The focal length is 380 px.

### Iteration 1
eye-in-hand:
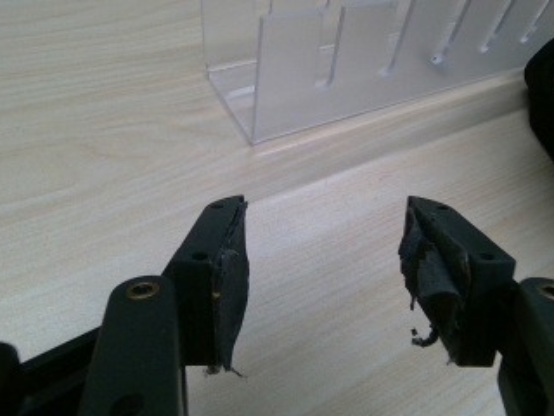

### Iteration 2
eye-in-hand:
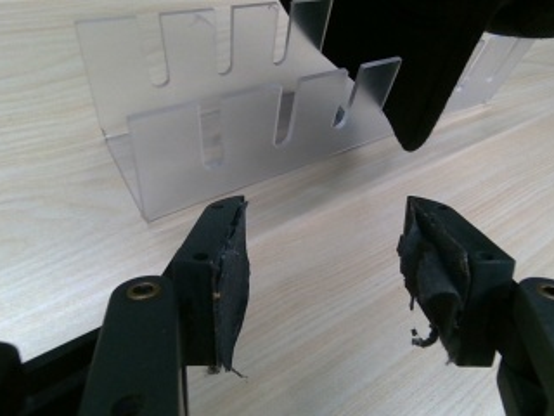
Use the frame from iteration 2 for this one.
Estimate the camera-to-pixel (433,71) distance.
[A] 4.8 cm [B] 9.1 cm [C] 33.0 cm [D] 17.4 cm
D
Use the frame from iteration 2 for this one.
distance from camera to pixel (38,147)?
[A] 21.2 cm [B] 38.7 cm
A
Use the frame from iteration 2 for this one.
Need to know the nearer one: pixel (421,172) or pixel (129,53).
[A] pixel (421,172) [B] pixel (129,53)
B
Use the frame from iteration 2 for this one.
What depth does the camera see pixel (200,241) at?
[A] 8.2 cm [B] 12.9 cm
A
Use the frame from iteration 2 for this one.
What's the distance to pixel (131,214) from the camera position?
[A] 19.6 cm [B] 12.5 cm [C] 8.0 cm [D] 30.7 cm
A
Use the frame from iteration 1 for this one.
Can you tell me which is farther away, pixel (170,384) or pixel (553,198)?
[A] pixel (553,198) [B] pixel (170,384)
A
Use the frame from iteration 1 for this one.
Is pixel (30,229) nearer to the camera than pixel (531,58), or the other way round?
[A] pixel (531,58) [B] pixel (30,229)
B
